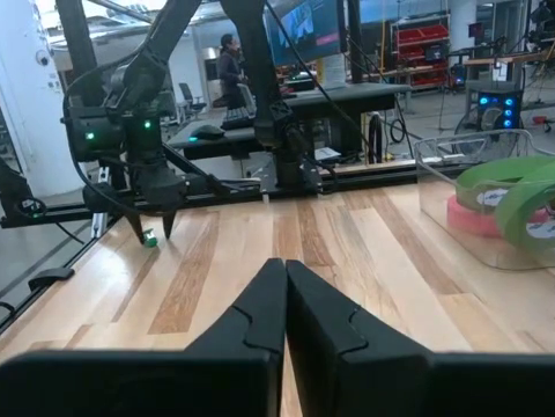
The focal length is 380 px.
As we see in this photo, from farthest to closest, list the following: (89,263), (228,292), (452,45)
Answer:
(452,45)
(89,263)
(228,292)

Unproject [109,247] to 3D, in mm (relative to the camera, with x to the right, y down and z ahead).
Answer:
(-290, 67, 626)

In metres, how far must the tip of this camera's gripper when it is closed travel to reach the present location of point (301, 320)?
0.03

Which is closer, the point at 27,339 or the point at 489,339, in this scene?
the point at 489,339

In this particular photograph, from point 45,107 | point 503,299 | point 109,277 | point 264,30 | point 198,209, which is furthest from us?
point 45,107

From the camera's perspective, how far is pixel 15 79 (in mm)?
3555

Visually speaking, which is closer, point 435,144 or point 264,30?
point 264,30

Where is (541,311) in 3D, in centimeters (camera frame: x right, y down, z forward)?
(24.7, 9.6, 36.9)

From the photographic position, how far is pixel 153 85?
0.52 meters

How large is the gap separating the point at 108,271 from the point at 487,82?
5.35m

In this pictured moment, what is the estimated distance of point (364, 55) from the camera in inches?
59.24

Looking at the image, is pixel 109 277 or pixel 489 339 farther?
pixel 109 277

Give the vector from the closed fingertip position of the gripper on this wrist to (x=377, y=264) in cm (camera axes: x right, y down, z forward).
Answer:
(12.2, 5.2, 37.3)

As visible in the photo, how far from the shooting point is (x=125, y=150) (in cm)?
55.4

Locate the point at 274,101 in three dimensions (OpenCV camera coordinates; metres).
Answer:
(-0.007, -0.196, 0.691)

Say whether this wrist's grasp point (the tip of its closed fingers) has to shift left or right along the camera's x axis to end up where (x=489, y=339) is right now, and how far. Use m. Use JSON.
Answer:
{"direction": "right", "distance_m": 0.183}

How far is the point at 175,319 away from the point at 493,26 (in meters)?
5.55

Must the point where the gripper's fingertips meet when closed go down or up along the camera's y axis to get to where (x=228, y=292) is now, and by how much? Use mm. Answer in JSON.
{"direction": "down", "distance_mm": 83}

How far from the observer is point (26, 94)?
3.63 meters

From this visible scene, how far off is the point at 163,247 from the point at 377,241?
33.3 cm

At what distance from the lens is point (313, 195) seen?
76.6 centimetres

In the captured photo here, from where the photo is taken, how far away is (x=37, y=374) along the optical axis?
0.03 metres

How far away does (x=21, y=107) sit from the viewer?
3632 mm

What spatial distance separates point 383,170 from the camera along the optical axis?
814mm

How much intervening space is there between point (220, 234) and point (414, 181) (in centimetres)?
40.6

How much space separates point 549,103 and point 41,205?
578.5cm

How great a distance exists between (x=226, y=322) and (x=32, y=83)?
454.8 cm
